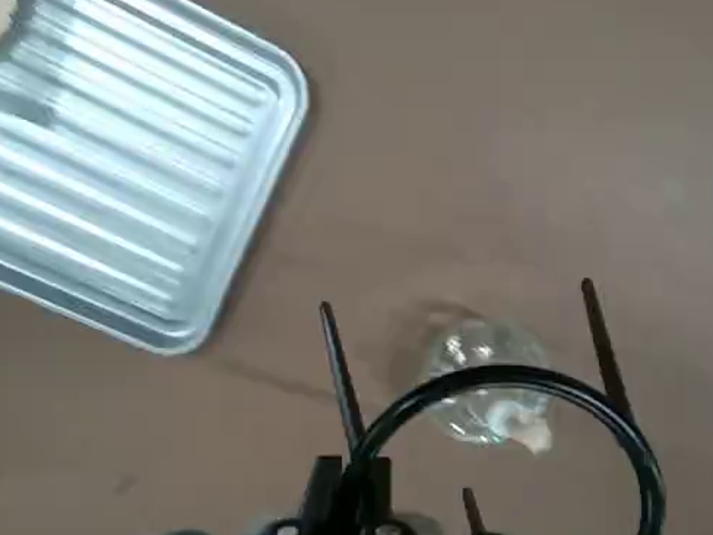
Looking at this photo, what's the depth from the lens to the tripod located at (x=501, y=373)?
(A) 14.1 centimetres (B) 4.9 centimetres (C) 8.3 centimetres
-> A
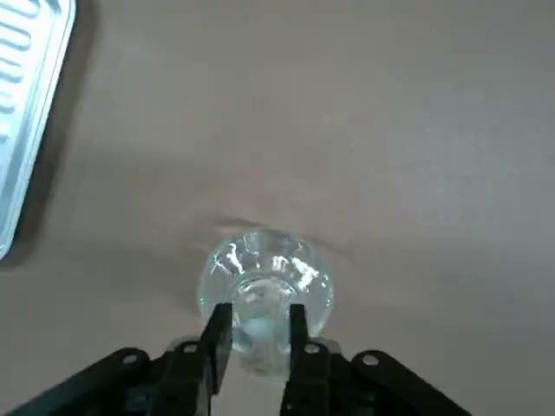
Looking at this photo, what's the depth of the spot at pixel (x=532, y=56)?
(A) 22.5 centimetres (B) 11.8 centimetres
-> A
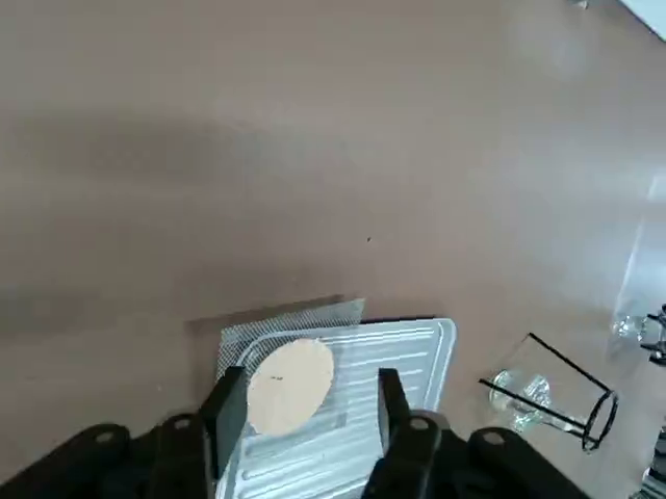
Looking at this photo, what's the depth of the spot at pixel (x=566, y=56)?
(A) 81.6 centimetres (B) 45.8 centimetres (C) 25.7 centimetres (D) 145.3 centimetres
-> B
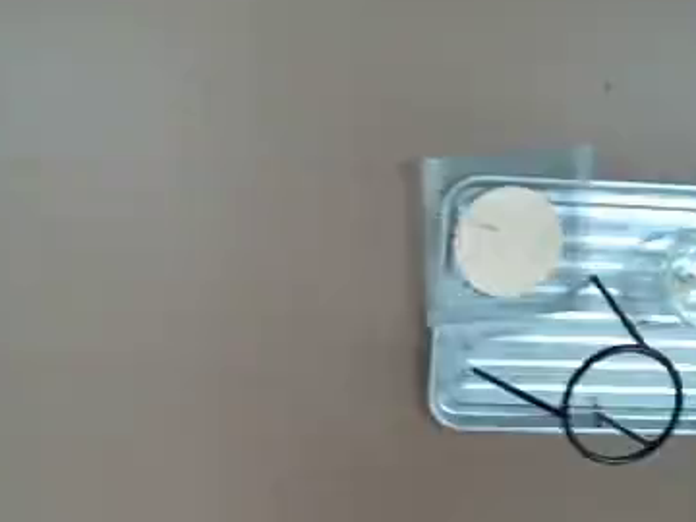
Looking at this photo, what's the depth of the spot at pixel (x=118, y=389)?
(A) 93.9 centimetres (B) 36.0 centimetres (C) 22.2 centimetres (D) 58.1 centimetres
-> D
